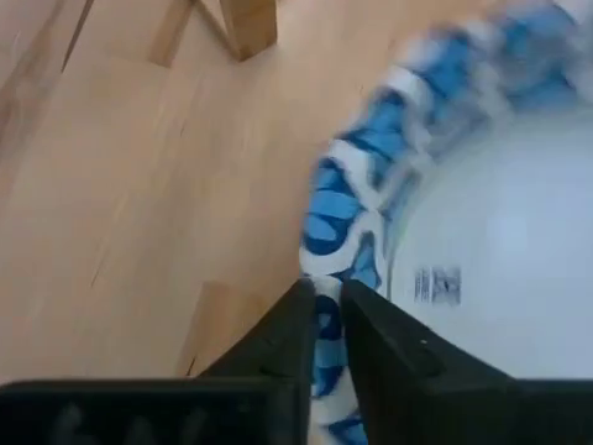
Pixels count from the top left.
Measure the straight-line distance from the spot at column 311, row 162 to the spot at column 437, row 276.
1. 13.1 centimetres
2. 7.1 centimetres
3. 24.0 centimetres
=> 2. 7.1 centimetres
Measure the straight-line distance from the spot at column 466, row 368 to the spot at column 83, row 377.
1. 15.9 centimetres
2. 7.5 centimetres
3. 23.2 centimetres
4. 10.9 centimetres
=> 1. 15.9 centimetres
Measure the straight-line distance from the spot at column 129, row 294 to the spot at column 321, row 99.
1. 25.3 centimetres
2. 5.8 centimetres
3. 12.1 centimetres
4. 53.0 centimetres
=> 3. 12.1 centimetres
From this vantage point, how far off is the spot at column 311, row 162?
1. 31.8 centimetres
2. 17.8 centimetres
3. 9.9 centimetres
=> 2. 17.8 centimetres
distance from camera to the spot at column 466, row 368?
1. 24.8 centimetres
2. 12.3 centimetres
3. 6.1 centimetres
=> 3. 6.1 centimetres
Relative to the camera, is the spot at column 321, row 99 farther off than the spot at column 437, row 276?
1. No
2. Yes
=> 2. Yes
